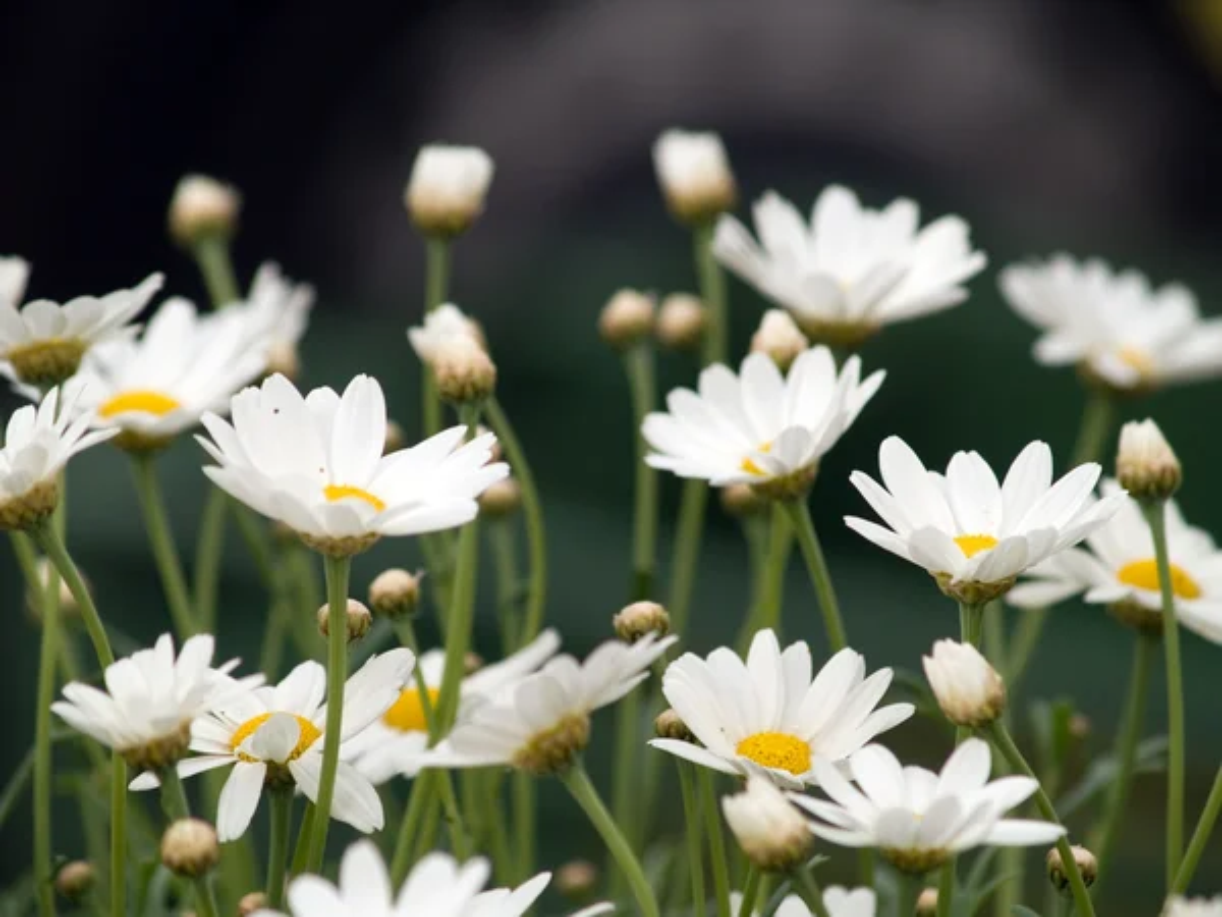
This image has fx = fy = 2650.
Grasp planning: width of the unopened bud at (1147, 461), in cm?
0.8 centimeters.
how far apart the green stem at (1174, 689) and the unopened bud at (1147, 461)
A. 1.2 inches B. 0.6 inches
A
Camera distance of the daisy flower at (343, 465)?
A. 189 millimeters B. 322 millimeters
B
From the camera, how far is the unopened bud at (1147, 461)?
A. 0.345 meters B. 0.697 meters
A
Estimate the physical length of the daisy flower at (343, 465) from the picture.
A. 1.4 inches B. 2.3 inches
A
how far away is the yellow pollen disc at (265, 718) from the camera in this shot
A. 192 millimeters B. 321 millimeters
B
